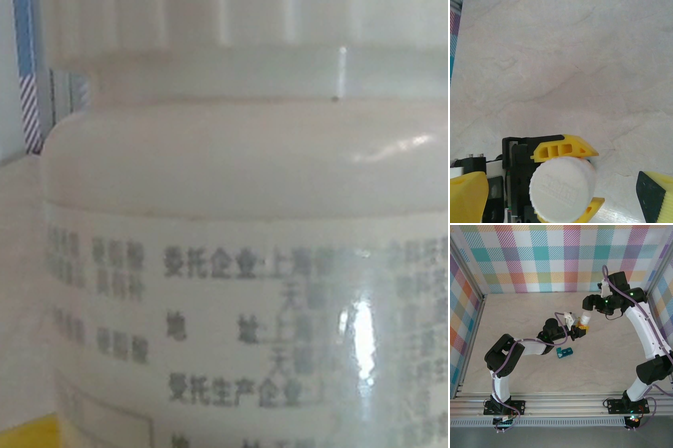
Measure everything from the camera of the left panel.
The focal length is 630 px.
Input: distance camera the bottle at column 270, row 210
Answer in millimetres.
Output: 45
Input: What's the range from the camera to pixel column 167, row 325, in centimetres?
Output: 4.8
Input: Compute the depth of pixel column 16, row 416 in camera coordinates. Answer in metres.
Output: 0.362
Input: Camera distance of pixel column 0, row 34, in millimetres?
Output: 630
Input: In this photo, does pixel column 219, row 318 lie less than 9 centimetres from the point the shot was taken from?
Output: Yes.
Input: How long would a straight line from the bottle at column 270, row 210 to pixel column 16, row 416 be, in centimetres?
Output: 35.5
